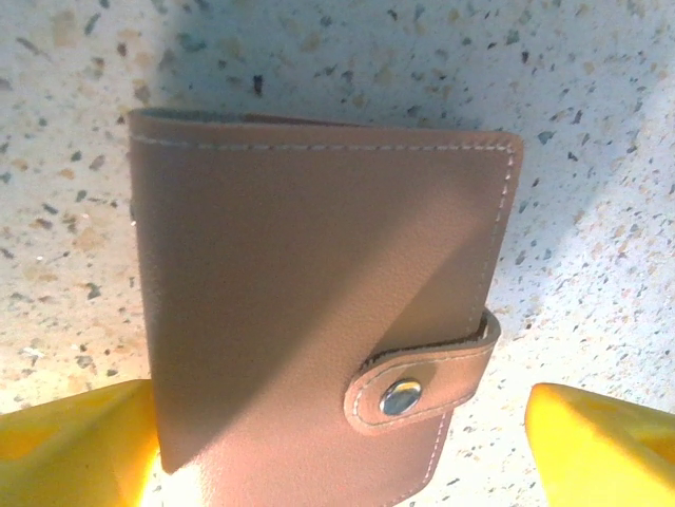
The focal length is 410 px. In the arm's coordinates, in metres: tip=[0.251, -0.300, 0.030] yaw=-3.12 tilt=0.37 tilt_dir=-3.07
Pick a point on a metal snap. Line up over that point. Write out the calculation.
Metal snap: at (402, 396)
Where the gripper would land: (343, 404)
Gap right in the picture ≈ 0.012 m
Gap up in the picture ≈ 0.003 m
Picture right, in the arm's axes = (cos(yaw), sin(yaw)) = (cos(-3.12), sin(-3.12)) = (-1.000, -0.022)
Picture up, in the arm's axes = (-sin(yaw), cos(yaw)) = (0.022, -1.000)
Move = gap right · picture right + gap up · picture up = 0.012 · (-1.000, -0.022) + 0.003 · (0.022, -1.000) = (-0.012, -0.003) m
New position = tip + move = (0.251, -0.300) + (-0.012, -0.003) = (0.239, -0.303) m
Distance to move = √((-0.012)² + (-0.003)²) = 0.012 m
Lined up before the move (within 0.02 m)? 0.012 < 0.02, so yes
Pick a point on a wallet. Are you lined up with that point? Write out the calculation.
Wallet: at (317, 256)
Where the gripper would land: (343, 404)
Gap right in the picture ≈ -0.005 m
Gap up in the picture ≈ 0.039 m
Picture right, in the arm's axes = (cos(yaw), sin(yaw)) = (cos(-3.12), sin(-3.12)) = (-1.000, -0.022)
Picture up, in the arm's axes = (-sin(yaw), cos(yaw)) = (0.022, -1.000)
Move = gap right · picture right + gap up · picture up = -0.005 · (-1.000, -0.022) + 0.039 · (0.022, -1.000) = (0.006, -0.039) m
New position = tip + move = (0.251, -0.300) + (0.006, -0.039) = (0.257, -0.339) m
Distance to move = √(0.006² + (-0.039)²) = 0.039 m
Lined up (within 0.02 m)? 0.039 ≥ 0.02, so no
